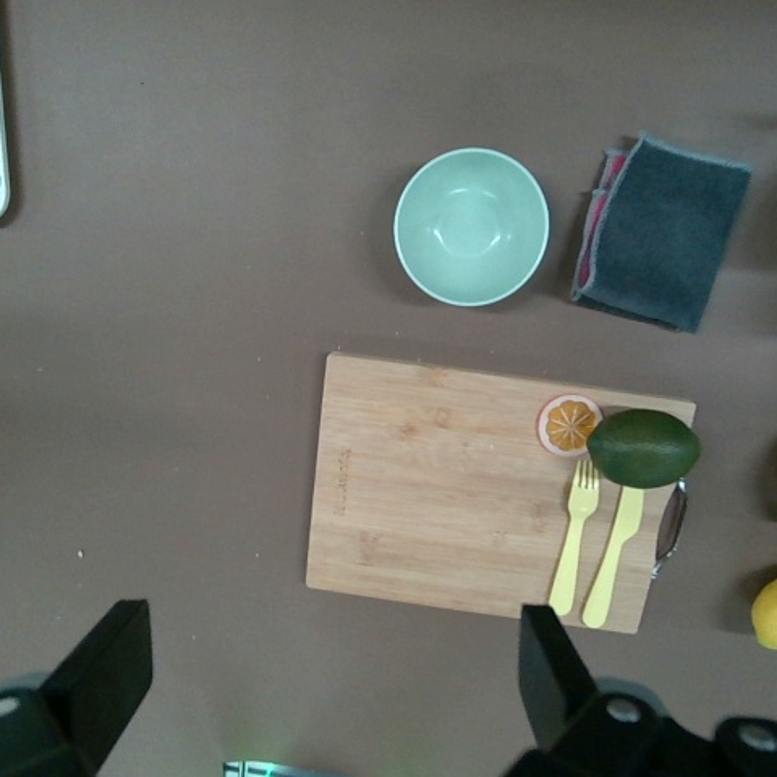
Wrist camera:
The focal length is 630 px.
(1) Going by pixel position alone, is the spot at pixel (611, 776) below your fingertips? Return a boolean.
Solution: True.
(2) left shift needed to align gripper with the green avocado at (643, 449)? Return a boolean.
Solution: false
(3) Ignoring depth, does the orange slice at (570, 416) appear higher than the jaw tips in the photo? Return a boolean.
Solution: True.
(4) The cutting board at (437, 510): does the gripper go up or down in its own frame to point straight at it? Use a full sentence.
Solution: For pointing at the cutting board at (437, 510), the required vertical shift in the tool frame is down.
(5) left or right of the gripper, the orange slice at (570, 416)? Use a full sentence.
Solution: The side of the gripper that the orange slice at (570, 416) is on is the right.
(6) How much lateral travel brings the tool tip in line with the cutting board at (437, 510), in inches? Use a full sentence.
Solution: Compared with the fingertips, the cutting board at (437, 510) sits off to the side by 2.6 inches to the right.
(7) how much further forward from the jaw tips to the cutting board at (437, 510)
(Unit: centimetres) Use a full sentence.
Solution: Ignoring sideways offset, the cutting board at (437, 510) is ahead of the fingertips along the approach axis by 41.8 centimetres.
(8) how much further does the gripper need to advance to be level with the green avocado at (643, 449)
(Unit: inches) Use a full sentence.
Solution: Depth-wise, along the approach, the green avocado at (643, 449) lies in front of the fingers by 13.1 inches.
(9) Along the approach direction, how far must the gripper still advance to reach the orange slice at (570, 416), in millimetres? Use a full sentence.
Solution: The along-axis distance from the fingertips to the orange slice at (570, 416) works out to 391 millimetres.
